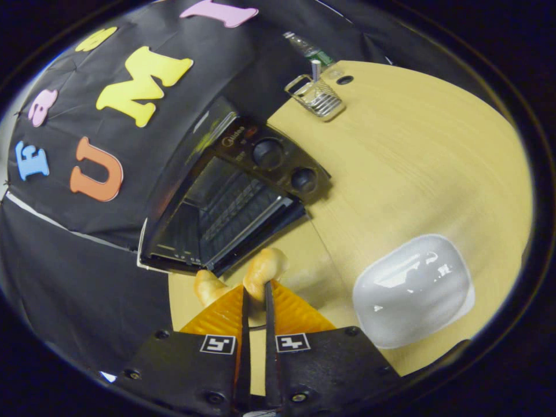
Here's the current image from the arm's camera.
By how much does the camera's distance to the point at column 149, row 90 exceed its distance to the point at column 236, row 123? (in cm) Round it.
Answer:
That's about 26 centimetres.
Let me check the distance from the point at column 236, row 123 to the point at column 187, row 94. (in cm) Round it.
Answer:
Straight line: 57 centimetres.
How far away does the point at column 187, row 94 sit from the point where this was shot? (in cm) Round it.
Answer:
Roughly 50 centimetres.
What's the depth of the point at column 107, row 252 in this frame? (in cm) Round it.
Answer:
Somewhere near 56 centimetres.
Looking at this photo, is the point at column 316, row 171 or the point at column 269, row 291 farther from where the picture was taken?
Answer:
The farther one is the point at column 316, row 171.
What is the distance between the camera and the point at column 214, row 289? (in cm) Round it.
Answer:
About 14 centimetres.
